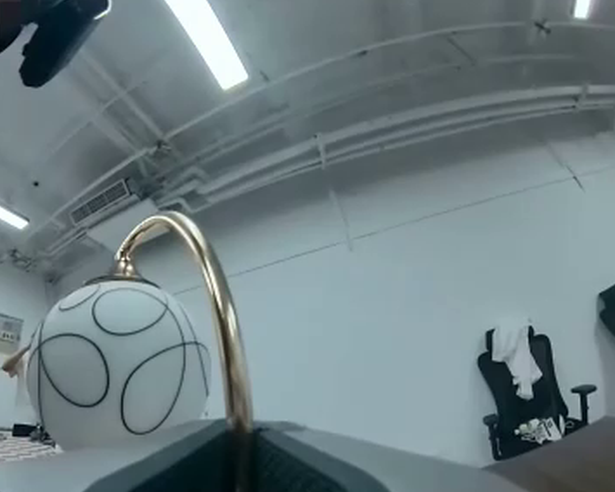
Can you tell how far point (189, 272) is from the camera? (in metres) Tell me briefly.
Point (189, 272) appears at a camera distance of 2.399 metres.

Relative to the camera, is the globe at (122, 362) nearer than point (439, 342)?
yes

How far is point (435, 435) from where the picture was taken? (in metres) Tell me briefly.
Point (435, 435) is at a depth of 1.440 metres.

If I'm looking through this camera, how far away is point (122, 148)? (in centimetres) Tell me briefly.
The range from the camera to point (122, 148) is 202.1 centimetres.

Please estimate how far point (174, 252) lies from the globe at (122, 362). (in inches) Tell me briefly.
The vector from point (174, 252) to the globe at (122, 362) has a length of 111.2 inches.

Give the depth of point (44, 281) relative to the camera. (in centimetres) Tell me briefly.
The depth of point (44, 281) is 262.0 centimetres.

